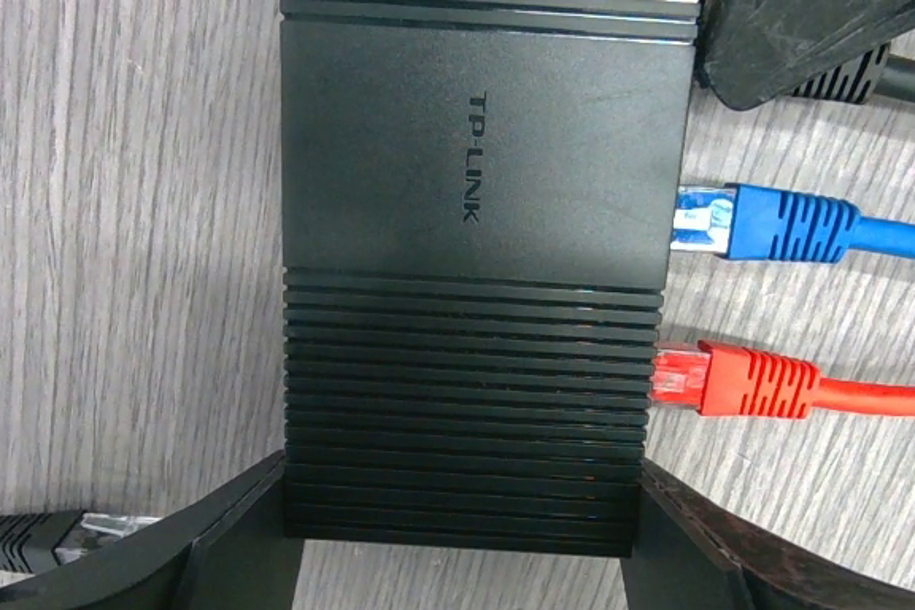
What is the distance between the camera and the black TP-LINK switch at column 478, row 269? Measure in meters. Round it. The black TP-LINK switch at column 478, row 269 appears at a camera distance of 0.11 m.
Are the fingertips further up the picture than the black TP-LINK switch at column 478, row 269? No.
